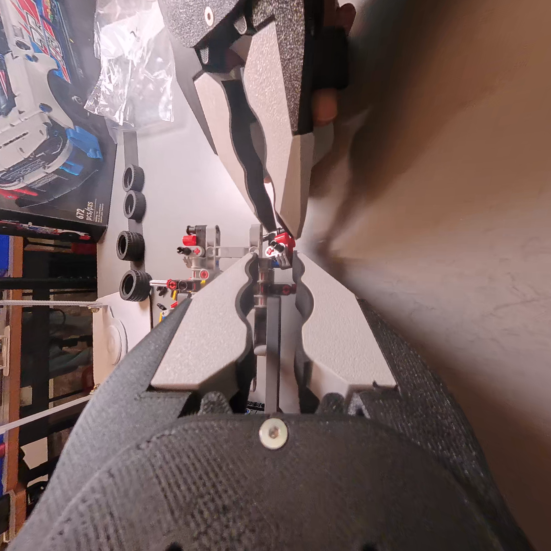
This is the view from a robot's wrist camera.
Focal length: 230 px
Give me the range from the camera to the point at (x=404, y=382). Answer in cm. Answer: roughly 6 cm
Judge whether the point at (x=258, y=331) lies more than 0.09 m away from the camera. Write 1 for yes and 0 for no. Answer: 1
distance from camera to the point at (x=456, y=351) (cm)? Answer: roughly 13 cm
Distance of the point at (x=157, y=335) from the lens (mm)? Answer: roughly 78 mm
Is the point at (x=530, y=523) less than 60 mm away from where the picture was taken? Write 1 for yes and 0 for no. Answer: 0
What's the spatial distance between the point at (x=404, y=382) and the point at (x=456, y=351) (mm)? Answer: roughly 89 mm
